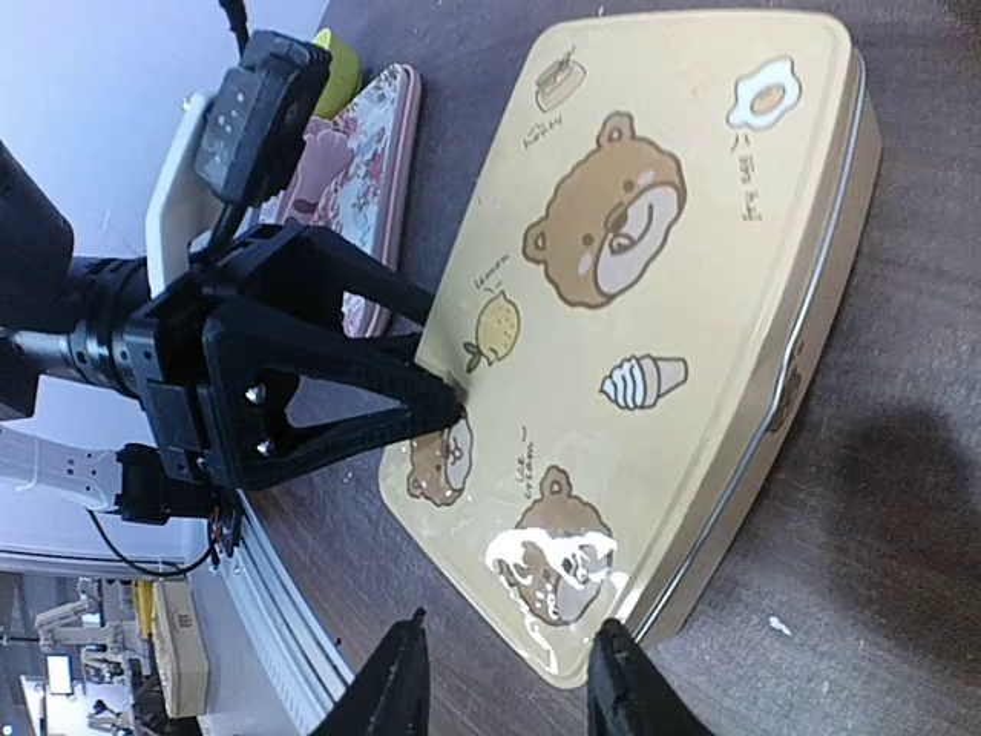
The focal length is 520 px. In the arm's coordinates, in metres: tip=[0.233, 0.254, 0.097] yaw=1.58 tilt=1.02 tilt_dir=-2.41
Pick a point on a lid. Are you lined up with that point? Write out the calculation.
Lid: at (632, 264)
Spot straight below the gripper: (668, 595)
Offset right in the picture: about 0.013 m (measured parallel to the ground, though from here the point appears left of the landing spot)
Offset up in the picture: about 0.086 m
Picture right, in the arm's axes = (cos(yaw), sin(yaw)) = (cos(1.58), sin(1.58)) = (-0.009, 1.000)
Picture up, in the arm's axes = (-sin(yaw), cos(yaw)) = (-1.000, -0.009)
Move = offset right * picture right + offset up * picture up = 0.013 * (-0.009, 1.000) + 0.086 * (-1.000, -0.009) = (-0.086, 0.012) m
New position = tip + move = (0.233, 0.254) + (-0.086, 0.012) = (0.147, 0.266) m
Distance to move = sqrt((-0.086)^2 + 0.012^2) = 0.087 m
Lined up (within 0.02 m)? 0.087 >= 0.02, so no
